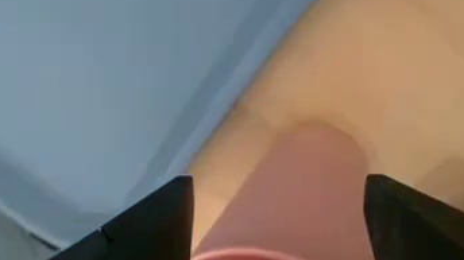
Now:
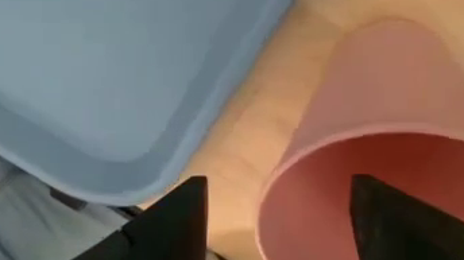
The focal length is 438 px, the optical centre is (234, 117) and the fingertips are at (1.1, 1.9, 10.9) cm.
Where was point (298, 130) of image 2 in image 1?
[211, 230]
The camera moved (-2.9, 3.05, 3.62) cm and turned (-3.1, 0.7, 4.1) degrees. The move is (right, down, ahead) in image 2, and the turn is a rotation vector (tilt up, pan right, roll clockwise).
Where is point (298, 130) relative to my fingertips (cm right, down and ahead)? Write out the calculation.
In image 1: (211, 230)
Lens distortion: small
Corrected for the turn = (211, 230) rotated by (3.1, -0.7, -4.1) degrees = (213, 207)
Disparity in x = 213 - 298 = -85 px
Pixels from centre = 213 - 234 = -21 px
Depth = (focal length * move right - pixels from centre * move ahead) / disparity = (438 * (-2.9) - (-21) * 3.62) / (-85) = (-1270.2 - (-76.02)) / (-85) = -1194.18 / (-85) = 14.0 cm
Right of the camera = (x - centre x) * depth / focal length = (298 - 234) * 14.0 / 438 = 2.0 cm
Down from the camera = (y - centre y) * depth / focal length = (130 - 117) * 14.0 / 438 = 0.4 cm
Offset = (right, down, depth) - fingertips = (2.0, 0.4, 14.0) - (1.1, 1.9, 10.9) = (0.9, -1.5, 3.1) cm
Between the fingers? no
